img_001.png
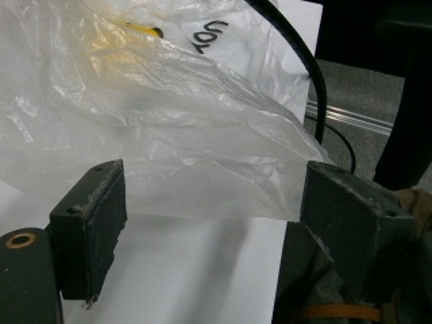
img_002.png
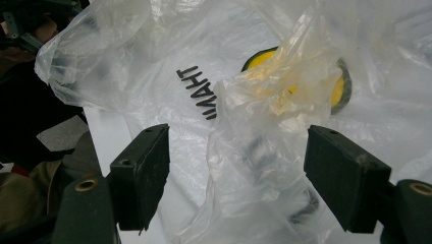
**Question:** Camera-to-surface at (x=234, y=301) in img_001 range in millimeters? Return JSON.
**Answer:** {"result_mm": 163}

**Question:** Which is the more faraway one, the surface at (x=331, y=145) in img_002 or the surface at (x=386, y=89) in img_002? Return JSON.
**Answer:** {"result": "surface at (x=386, y=89) in img_002"}

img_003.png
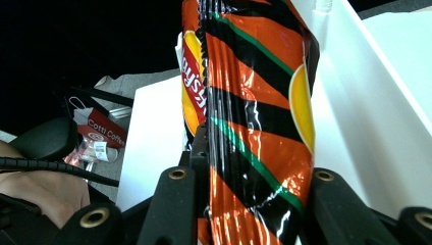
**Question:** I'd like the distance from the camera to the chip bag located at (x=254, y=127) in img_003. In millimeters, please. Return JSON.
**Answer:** {"result_mm": 67}

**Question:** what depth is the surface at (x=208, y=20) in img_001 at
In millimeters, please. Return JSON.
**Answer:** {"result_mm": 353}

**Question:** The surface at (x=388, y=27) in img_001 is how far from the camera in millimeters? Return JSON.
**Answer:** {"result_mm": 358}

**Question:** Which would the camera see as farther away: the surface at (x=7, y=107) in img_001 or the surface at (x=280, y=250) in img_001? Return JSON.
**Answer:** {"result": "surface at (x=280, y=250) in img_001"}

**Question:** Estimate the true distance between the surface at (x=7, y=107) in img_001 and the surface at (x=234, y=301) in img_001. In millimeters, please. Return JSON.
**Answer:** {"result_mm": 151}

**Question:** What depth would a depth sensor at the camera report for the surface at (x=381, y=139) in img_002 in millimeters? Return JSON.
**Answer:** {"result_mm": 152}

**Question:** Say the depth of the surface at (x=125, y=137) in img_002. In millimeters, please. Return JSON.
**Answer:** {"result_mm": 248}

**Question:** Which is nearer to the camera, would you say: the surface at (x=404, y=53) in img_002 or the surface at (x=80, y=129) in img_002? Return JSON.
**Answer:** {"result": "surface at (x=404, y=53) in img_002"}

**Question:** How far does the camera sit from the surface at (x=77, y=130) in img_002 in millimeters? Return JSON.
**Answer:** {"result_mm": 1471}

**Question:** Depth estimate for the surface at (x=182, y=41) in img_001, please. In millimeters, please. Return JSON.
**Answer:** {"result_mm": 327}

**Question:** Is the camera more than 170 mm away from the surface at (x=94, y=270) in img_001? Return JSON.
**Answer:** {"result": false}

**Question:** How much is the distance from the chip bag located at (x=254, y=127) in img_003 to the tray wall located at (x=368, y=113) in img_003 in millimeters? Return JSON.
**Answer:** {"result_mm": 197}

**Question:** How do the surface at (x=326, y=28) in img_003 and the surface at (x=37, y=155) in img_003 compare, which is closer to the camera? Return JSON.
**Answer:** {"result": "surface at (x=326, y=28) in img_003"}

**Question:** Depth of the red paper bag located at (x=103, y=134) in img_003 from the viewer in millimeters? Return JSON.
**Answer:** {"result_mm": 1139}

